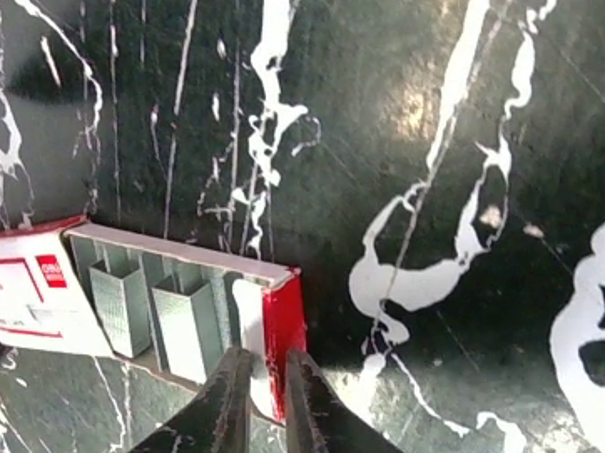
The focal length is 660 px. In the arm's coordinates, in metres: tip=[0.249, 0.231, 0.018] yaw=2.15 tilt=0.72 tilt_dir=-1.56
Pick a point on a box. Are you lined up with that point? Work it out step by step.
Box: at (76, 286)
Going straight down, the gripper lands at: (269, 366)
Offset right in the image ~ -0.061 m
Offset up in the image ~ 0.004 m
Image right, in the arm's axes = (cos(yaw), sin(yaw)) = (cos(2.15), sin(2.15)) = (-0.547, 0.837)
Image up, in the arm's axes = (-sin(yaw), cos(yaw)) = (-0.837, -0.547)
Move = offset right * image right + offset up * image up = -0.061 * (-0.547, 0.837) + 0.004 * (-0.837, -0.547) = (0.030, -0.053) m
Target = tip + move = (0.249, 0.231) + (0.030, -0.053) = (0.279, 0.178) m
Length of the move = sqrt(0.030**2 + (-0.053)**2) = 0.061 m
Lined up (within 0.02 m)? 0.061 >= 0.02, so no
